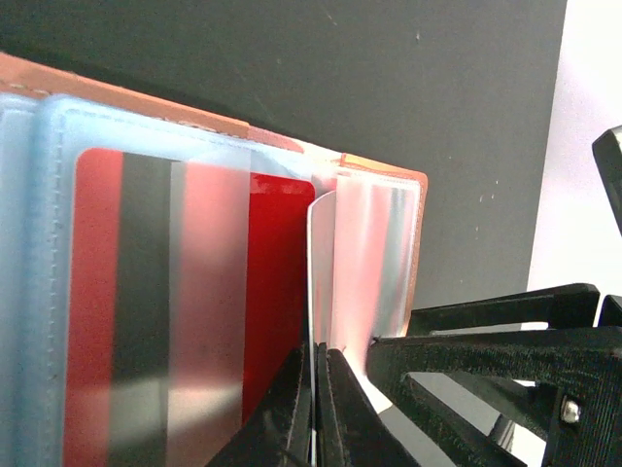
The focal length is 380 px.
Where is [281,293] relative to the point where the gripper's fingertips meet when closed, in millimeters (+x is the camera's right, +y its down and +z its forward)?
(-8, -18, 3)

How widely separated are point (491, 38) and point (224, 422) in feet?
0.822

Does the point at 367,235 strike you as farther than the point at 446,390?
No

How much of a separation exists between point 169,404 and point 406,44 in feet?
0.478

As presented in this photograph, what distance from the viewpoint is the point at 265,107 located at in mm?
96

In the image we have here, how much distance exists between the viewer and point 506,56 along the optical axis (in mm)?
261

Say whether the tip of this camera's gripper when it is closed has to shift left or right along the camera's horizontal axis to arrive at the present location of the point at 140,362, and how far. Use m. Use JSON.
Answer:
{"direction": "left", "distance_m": 0.033}

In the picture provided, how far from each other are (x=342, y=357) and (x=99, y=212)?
0.183ft

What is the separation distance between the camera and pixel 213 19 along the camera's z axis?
0.081m

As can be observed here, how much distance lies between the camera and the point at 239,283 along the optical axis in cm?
8.8

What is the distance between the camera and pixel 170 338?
0.075 m

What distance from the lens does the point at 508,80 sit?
0.273 meters

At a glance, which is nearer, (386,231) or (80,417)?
(80,417)

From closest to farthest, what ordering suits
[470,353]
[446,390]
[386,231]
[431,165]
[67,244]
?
[67,244] → [470,353] → [386,231] → [431,165] → [446,390]

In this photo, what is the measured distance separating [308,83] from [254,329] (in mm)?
68

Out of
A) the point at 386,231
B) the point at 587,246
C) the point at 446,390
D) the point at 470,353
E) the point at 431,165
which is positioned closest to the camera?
the point at 470,353

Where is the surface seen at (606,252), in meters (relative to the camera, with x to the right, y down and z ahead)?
(0.367, 0.020, 0.470)

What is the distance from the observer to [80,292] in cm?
6.2

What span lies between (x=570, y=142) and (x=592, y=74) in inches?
3.19

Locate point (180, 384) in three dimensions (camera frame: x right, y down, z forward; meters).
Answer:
(-0.028, 0.031, 0.079)

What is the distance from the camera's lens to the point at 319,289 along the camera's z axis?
0.370ft

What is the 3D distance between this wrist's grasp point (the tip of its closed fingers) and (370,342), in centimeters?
5.6

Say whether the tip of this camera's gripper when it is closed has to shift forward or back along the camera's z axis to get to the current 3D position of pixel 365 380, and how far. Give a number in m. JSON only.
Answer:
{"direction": "forward", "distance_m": 0.052}

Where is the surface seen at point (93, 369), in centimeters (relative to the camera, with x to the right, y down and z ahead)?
(-3.8, 2.3, 6.6)

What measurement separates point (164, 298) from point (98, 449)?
0.097ft

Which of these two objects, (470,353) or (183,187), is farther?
(470,353)

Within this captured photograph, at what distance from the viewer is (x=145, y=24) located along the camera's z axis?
0.070m
